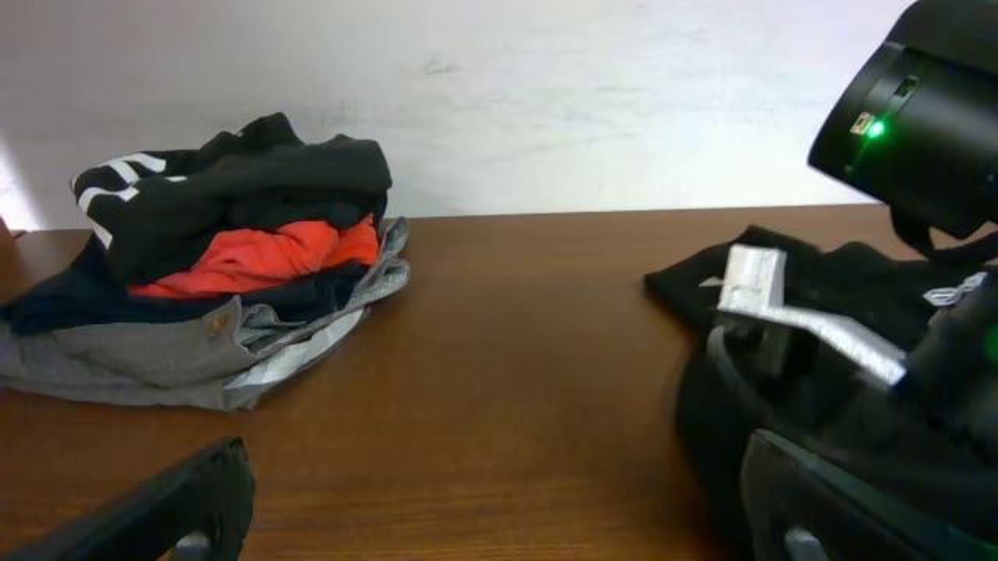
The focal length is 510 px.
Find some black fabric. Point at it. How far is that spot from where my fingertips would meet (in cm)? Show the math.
Where the fingertips would meet: at (495, 461), depth ≈ 9.5 cm
Black fabric: at (261, 181), depth ≈ 37.0 cm
Forward = object depth - fingertip depth = 37.0 - 9.5 = 27.5 cm
Right of the fingertips ≈ -17.5 cm
Down from the fingertips ≈ -10.7 cm
Total distance = √(forward² + right² + down²) = √(27.5² + (-17.5)² + (-10.7)²) = 34.3 cm
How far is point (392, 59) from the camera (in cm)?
53.5
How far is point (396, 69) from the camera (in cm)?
54.0
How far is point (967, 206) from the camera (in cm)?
16.3
